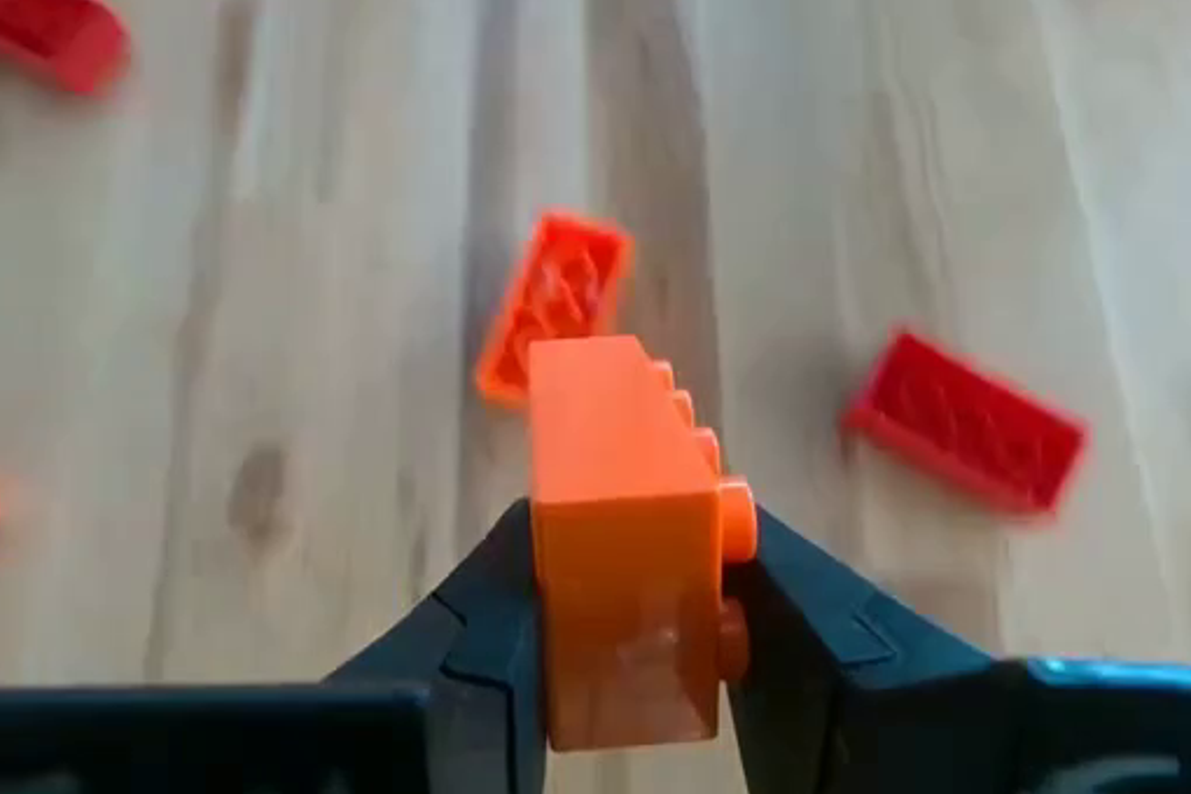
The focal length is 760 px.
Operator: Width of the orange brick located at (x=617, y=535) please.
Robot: 2.0 centimetres
